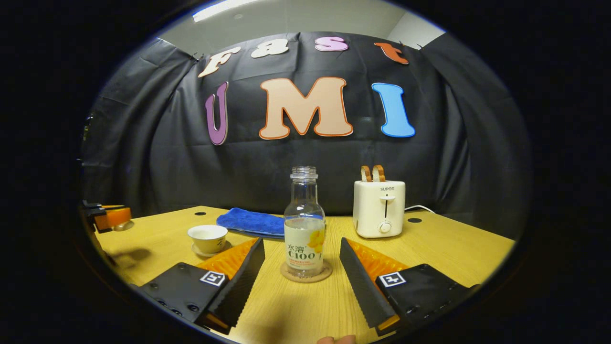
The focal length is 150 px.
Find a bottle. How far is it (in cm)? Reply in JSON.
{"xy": [304, 213], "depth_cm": 21.8}
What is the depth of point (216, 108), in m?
0.607
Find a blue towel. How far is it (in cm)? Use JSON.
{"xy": [264, 225], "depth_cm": 41.1}
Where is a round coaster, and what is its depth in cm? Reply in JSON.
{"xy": [327, 269], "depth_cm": 24.3}
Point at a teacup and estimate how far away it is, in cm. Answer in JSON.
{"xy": [208, 234], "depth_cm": 27.0}
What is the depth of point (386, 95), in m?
0.547
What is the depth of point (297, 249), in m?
0.212
